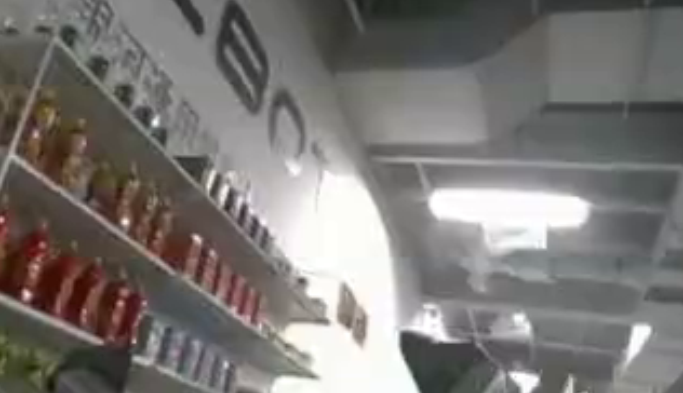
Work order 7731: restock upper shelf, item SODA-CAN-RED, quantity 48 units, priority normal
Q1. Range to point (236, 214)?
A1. 2.96 m

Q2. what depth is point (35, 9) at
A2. 2.04 m

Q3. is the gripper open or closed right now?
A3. Can't tell from this view

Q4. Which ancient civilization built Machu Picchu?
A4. The Inca

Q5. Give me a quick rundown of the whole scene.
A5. It's a blurry, tilted view looking up inside what looks like a shop. Shelves on the left hold rows of bottles and cans or similar containers, with large dark lettering on the wall above. The right side is mostly a grey-white ceiling with ductwork and bright lights.

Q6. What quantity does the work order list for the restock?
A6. The work order lists 48 units.

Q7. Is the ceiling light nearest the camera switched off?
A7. No, it's lit up brightly.

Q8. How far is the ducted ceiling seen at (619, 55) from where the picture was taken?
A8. 5.17 m

